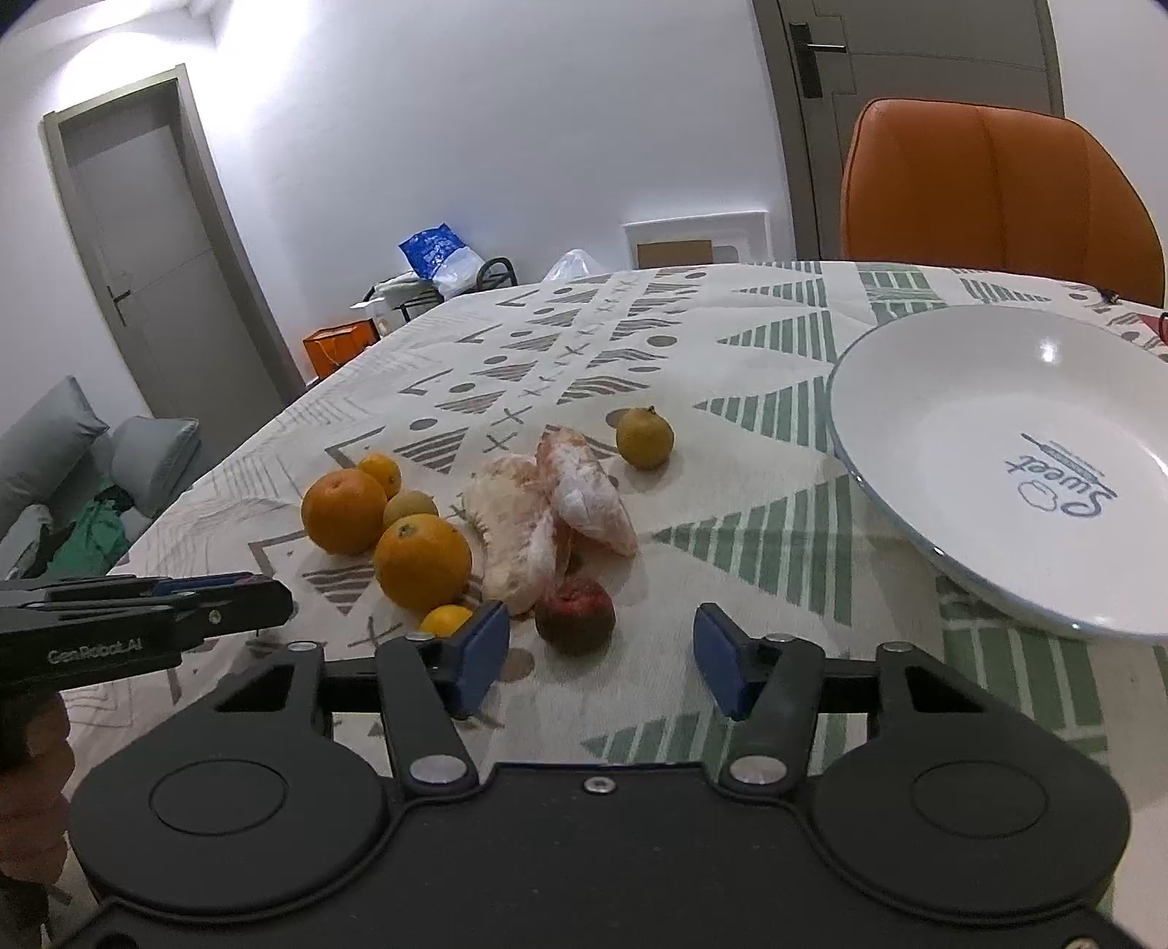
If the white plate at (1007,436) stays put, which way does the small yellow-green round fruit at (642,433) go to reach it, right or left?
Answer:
Right.
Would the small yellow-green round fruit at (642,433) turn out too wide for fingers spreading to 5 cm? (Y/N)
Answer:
N.
